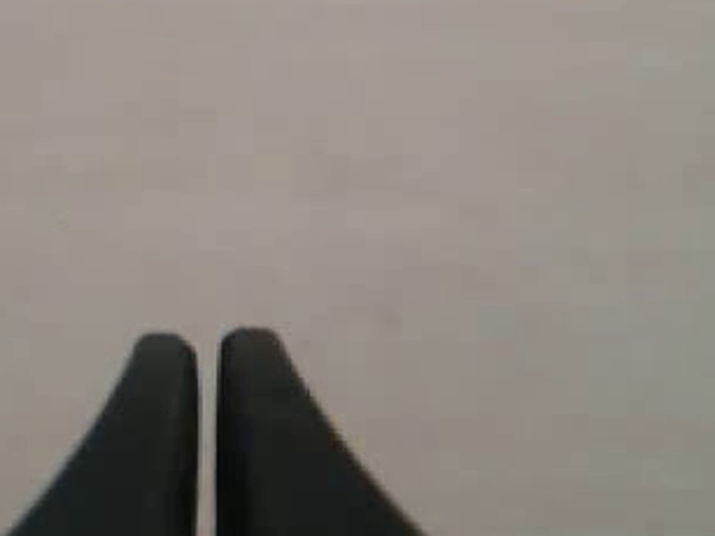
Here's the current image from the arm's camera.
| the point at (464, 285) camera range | 36.7 cm |
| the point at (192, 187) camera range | 40.0 cm |
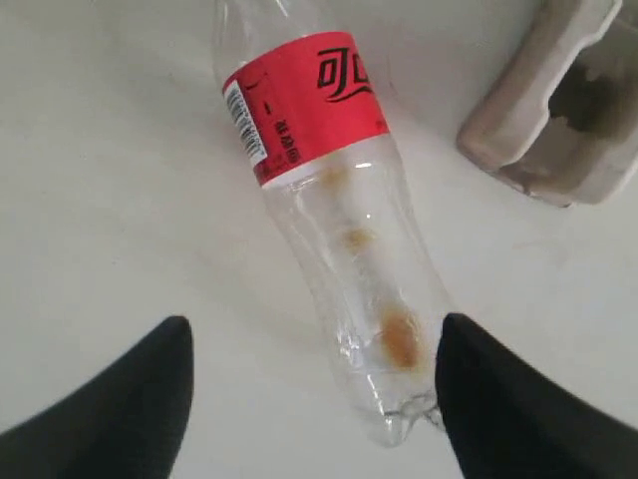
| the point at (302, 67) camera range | 19.3 cm |
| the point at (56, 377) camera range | 28.1 cm |
